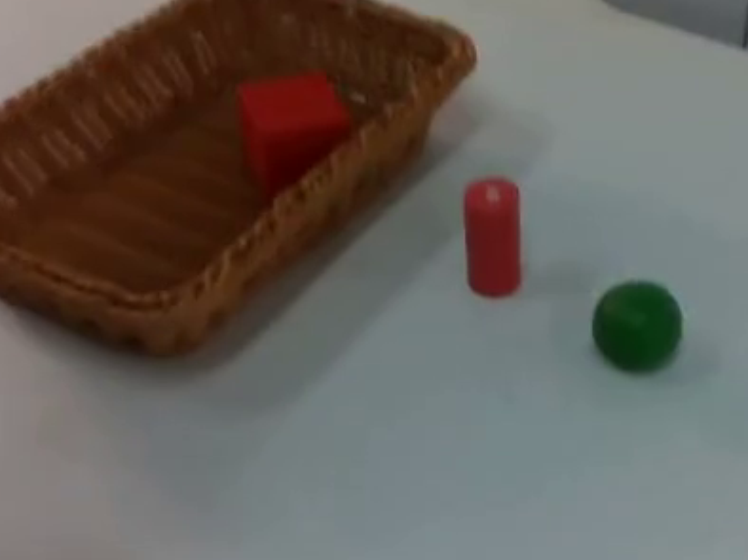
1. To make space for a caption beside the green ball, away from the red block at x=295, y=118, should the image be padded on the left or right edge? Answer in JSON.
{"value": "right"}
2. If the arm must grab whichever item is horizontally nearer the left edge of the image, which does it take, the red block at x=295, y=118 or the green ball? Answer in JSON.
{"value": "the red block"}
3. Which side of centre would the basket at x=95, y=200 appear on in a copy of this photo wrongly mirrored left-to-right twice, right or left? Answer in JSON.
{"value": "left"}
